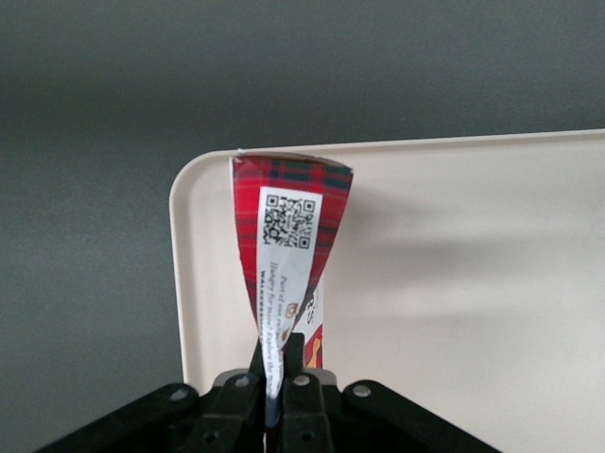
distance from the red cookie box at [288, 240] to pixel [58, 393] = 240 millimetres.
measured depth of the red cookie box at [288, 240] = 109 millimetres.
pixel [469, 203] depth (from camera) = 255 millimetres.
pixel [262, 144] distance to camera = 249 millimetres.
